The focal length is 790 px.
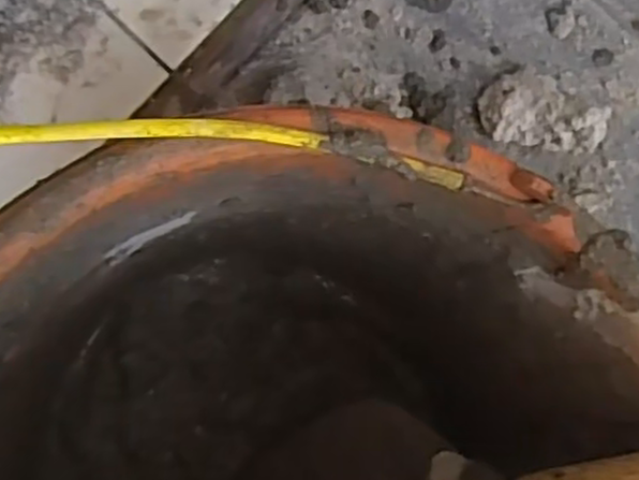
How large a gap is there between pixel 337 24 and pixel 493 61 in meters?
0.092

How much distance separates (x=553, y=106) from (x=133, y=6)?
22.6cm

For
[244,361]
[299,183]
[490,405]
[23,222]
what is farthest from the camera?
[244,361]

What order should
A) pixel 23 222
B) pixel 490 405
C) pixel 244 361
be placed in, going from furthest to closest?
pixel 244 361, pixel 490 405, pixel 23 222

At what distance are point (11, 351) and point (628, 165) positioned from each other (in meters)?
0.344

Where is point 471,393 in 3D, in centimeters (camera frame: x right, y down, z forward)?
(7.0, 7.1, 37.7)

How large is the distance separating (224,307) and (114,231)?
140 millimetres

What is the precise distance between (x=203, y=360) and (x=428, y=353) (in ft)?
0.370

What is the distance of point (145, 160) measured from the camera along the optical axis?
0.225 m

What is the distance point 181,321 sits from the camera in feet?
1.299

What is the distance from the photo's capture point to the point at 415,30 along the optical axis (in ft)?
1.469

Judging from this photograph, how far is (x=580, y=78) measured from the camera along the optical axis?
0.452m

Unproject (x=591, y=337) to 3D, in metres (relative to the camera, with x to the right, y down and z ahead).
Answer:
(0.097, 0.035, 0.292)

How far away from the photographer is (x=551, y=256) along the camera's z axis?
27.5cm

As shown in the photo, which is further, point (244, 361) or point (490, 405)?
point (244, 361)

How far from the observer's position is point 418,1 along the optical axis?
0.448 meters

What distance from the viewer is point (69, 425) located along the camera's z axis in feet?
1.277

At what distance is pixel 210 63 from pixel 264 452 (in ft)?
0.648

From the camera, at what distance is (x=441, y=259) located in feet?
1.060

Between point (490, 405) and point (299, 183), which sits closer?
point (299, 183)

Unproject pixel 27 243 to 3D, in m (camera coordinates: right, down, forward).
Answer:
(-0.083, 0.001, 0.218)

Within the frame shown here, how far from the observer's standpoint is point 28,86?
36.5cm
